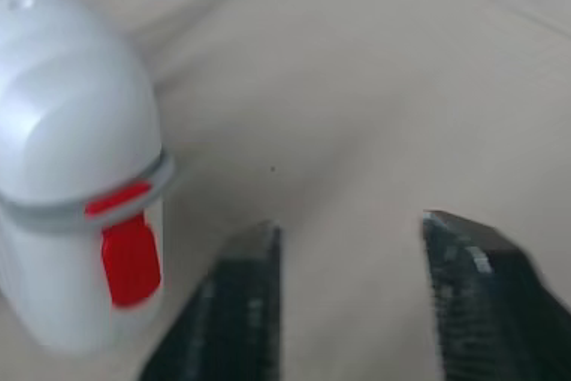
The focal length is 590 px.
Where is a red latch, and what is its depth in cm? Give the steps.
Location: (130, 257)
Opposite edges: (103, 269), (158, 254)
Size in the image = √((158 − 103)² + (269 − 254)²) = 57 px
Actual size ≈ 1.4 cm
Distance from the camera = focal length × actual size ÷ size in the image = 590 × 1.4 ÷ 57 = 14.5 cm
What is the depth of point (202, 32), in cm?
34.2
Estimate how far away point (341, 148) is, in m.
0.276
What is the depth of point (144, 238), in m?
0.142
